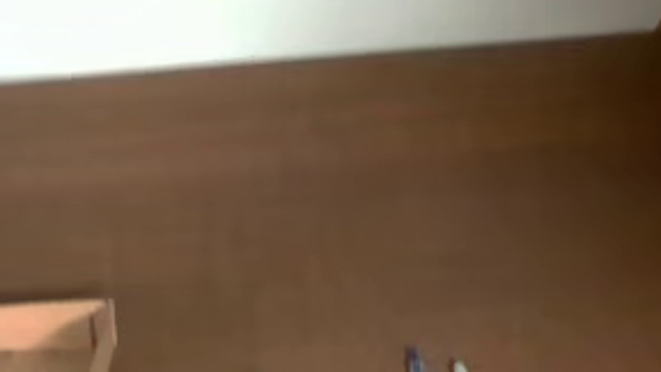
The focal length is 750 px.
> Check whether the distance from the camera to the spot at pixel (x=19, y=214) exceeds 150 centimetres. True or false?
False
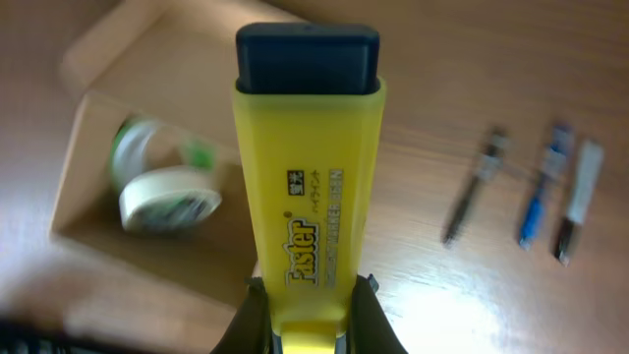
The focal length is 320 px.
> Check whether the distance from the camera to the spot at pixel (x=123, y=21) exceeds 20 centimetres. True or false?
True
